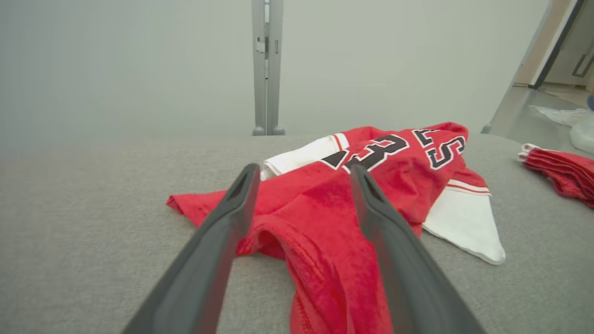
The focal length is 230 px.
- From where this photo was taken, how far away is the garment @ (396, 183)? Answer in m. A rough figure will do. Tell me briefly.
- Approximately 0.23 m.
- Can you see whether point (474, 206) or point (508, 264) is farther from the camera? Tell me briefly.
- point (474, 206)
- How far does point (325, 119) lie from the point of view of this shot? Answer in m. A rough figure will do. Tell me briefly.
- About 0.80 m.
